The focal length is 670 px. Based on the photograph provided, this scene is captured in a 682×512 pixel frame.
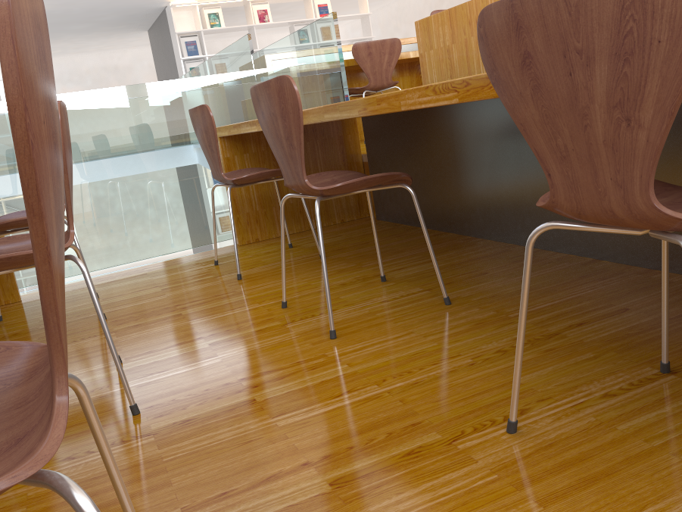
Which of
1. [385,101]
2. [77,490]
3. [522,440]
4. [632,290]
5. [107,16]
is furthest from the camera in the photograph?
[107,16]

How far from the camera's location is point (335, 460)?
1.15 metres

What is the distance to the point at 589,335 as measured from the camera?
60.0 inches

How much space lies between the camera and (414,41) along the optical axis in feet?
18.3

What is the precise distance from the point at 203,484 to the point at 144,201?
2.32m

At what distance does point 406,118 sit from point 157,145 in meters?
1.20

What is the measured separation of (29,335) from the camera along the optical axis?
2.32 meters

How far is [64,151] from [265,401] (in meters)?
0.67

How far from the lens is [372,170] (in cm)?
349

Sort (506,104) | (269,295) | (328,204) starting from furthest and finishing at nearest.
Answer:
(328,204) → (269,295) → (506,104)

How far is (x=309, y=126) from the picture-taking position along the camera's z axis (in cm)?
351

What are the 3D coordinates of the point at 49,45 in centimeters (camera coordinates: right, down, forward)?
(-21, -15, 49)

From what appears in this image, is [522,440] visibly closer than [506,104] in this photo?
No

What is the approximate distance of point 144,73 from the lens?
12.6m

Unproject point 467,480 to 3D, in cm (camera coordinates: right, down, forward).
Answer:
(19, 34, 103)

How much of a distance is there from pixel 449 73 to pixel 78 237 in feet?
6.16

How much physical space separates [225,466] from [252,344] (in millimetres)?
660

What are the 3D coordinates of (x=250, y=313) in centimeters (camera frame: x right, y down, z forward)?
(-29, 18, 216)

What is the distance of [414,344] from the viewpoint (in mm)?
1645

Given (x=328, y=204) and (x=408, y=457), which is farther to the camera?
(x=328, y=204)

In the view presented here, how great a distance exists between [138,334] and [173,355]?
32 centimetres

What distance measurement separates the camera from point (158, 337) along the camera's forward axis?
2.05 m

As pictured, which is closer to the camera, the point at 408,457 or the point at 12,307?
the point at 408,457
